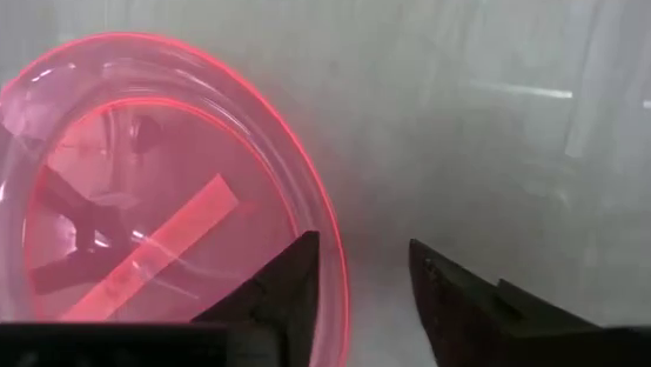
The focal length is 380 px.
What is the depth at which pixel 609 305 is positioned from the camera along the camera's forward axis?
3.94 inches

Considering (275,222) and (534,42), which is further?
(275,222)

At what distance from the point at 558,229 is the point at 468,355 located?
0.172 ft

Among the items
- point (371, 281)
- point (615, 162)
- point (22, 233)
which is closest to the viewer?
point (615, 162)

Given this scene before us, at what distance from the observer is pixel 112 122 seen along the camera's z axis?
5.65 inches

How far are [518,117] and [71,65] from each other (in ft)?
0.524

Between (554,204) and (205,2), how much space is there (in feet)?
0.424

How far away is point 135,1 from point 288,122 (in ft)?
0.261

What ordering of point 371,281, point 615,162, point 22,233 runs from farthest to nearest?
point 22,233, point 371,281, point 615,162

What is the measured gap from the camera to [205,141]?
0.132 m

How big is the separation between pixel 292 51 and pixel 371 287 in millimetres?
81

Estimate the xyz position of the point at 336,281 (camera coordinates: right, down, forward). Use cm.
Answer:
(0.3, 3.1, 12.0)

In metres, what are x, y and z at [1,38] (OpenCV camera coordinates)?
(-0.148, -0.066, 0.169)

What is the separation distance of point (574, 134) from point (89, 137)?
16.5 cm

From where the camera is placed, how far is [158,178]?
13.8cm

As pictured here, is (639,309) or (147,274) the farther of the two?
(147,274)

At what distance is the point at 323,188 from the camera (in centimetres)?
12.3

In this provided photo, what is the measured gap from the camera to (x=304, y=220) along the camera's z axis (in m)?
0.122

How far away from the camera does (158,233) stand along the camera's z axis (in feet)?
0.456

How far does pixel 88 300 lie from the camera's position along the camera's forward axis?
0.496 ft

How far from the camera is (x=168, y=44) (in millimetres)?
132

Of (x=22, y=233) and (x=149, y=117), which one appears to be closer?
(x=149, y=117)

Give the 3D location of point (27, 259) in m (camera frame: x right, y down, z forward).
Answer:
(-0.128, 0.032, 0.160)
